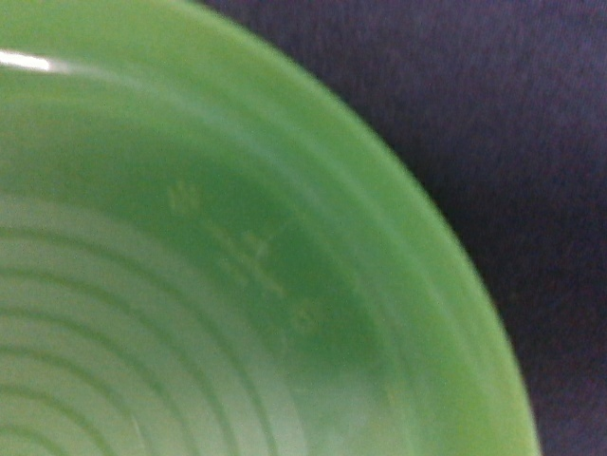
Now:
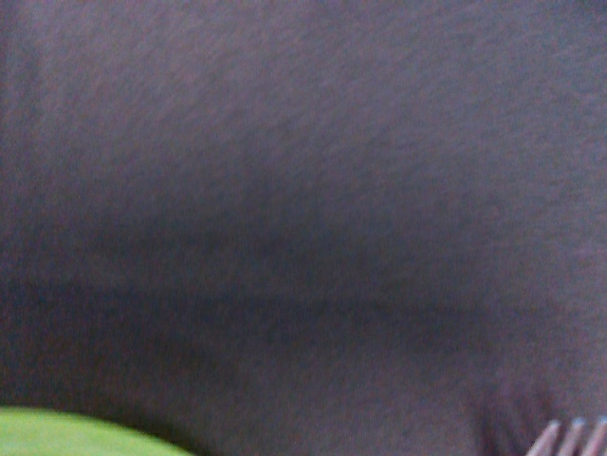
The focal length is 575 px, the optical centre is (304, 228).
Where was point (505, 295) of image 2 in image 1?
out of view
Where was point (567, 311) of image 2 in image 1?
out of view
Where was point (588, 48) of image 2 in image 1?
out of view
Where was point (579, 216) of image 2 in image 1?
out of view
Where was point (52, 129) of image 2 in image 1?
out of view
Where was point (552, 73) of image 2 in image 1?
out of view
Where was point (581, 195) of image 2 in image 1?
out of view
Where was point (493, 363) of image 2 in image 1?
out of view
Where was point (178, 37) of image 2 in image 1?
out of view
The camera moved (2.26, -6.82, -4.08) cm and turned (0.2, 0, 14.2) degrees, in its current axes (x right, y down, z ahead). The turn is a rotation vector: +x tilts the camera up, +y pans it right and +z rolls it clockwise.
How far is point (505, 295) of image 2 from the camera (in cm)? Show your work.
In image 1: out of view, so can't triangulate
Depth by eye ~ 14.8 cm
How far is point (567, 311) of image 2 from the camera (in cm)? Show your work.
In image 1: out of view, so can't triangulate
Depth by eye ~ 14.8 cm
